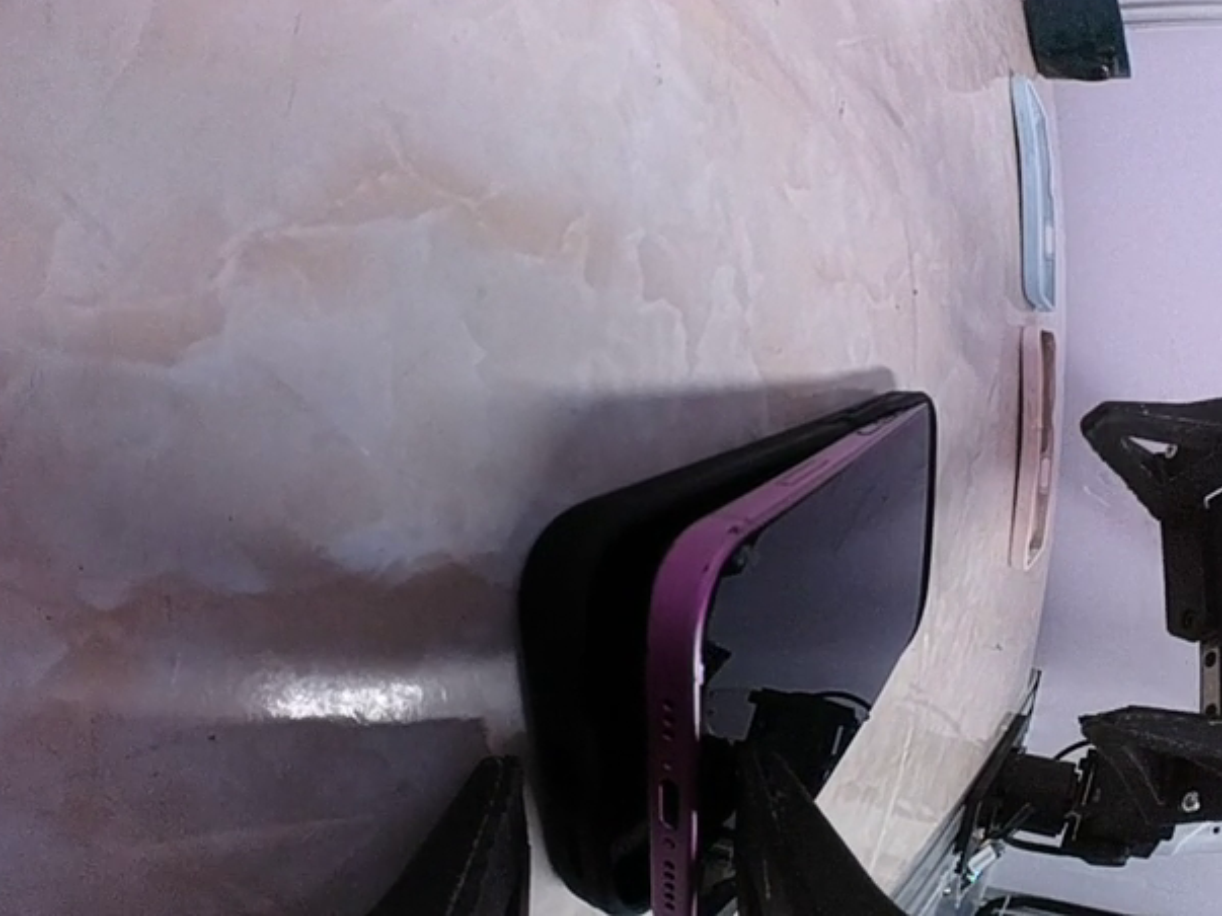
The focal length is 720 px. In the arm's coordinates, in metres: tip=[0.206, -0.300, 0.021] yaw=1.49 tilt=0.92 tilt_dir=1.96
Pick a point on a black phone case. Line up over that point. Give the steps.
Black phone case: at (578, 694)
Where the gripper would land: (628, 784)
Gap right in the image ≈ -0.007 m
Gap up in the image ≈ 0.017 m
Image right, in the arm's axes = (cos(yaw), sin(yaw)) = (cos(1.49), sin(1.49)) = (0.081, 0.997)
Image up, in the arm's axes = (-sin(yaw), cos(yaw)) = (-0.997, 0.081)
Move = gap right * image right + gap up * image up = -0.007 * (0.081, 0.997) + 0.017 * (-0.997, 0.081) = (-0.018, -0.006) m
Goal = tip + move = (0.206, -0.300) + (-0.018, -0.006) = (0.188, -0.306) m
Distance to move = sqrt((-0.018)^2 + (-0.006)^2) = 0.019 m
Lined up before moving (within 0.02 m)? 0.019 < 0.02, so yes
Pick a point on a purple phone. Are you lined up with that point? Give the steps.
Purple phone: at (819, 550)
Where the gripper would land: (628, 784)
Gap right in the image ≈ 0.040 m
Gap up in the image ≈ 0.028 m
Image right, in the arm's axes = (cos(yaw), sin(yaw)) = (cos(1.49), sin(1.49)) = (0.081, 0.997)
Image up, in the arm's axes = (-sin(yaw), cos(yaw)) = (-0.997, 0.081)
Move = gap right * image right + gap up * image up = 0.040 * (0.081, 0.997) + 0.028 * (-0.997, 0.081) = (-0.025, 0.042) m
Goal = tip + move = (0.206, -0.300) + (-0.025, 0.042) = (0.181, -0.258) m
Distance to move = sqrt((-0.025)^2 + 0.042^2) = 0.049 m
Lined up (within 0.02 m)? 0.049 >= 0.02, so no
